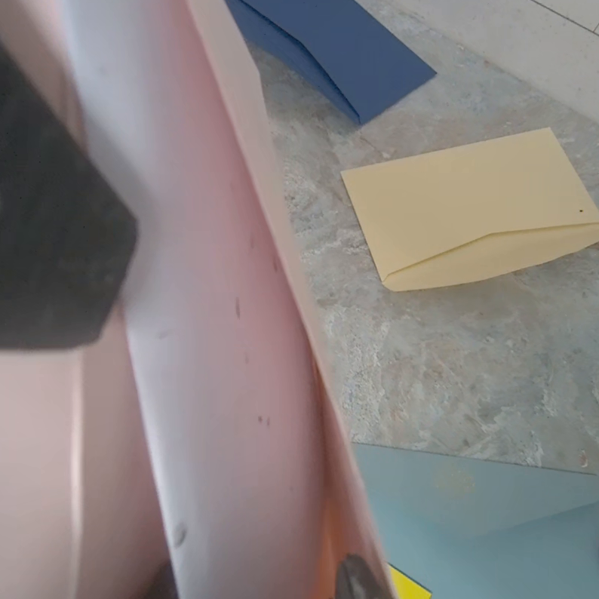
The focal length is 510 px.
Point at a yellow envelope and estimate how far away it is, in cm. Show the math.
Position in the image: (480, 210)
Edges: (466, 144), (493, 276)
Size in pixels = sqrt((493 - 466)^2 + (276 - 144)^2) = 135 px
Real size: about 13.0 cm
Depth = focal length * real size / size in pixels = 510 * 13.0 / 135 = 49.1 cm
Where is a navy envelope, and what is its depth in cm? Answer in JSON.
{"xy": [299, 19], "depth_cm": 55.6}
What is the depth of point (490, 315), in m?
0.43
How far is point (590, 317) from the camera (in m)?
0.43
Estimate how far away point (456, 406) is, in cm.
39.5
